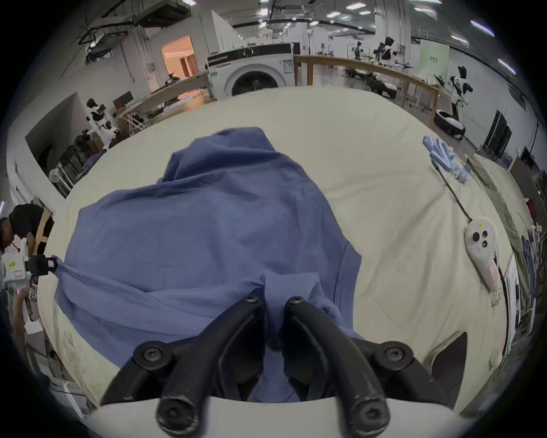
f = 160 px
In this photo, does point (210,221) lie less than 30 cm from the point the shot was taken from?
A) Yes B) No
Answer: A
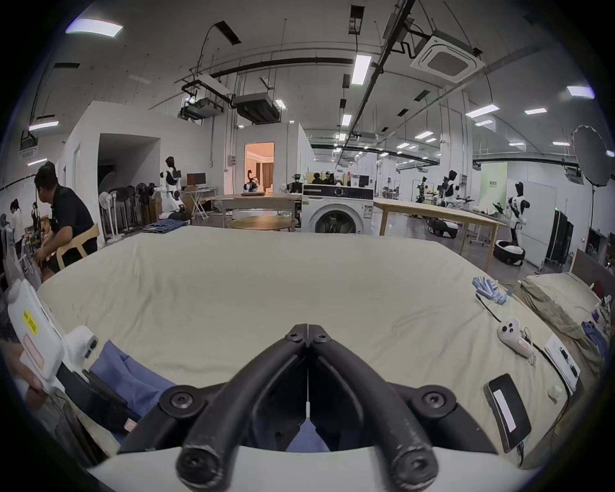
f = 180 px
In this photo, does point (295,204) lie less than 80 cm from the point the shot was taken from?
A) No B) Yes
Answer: A
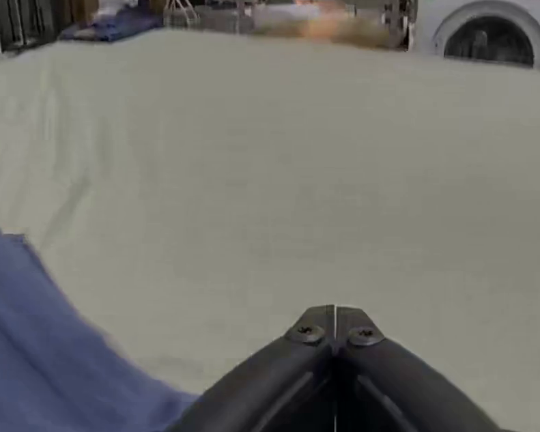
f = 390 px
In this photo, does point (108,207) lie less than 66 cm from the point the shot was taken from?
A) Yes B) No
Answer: A
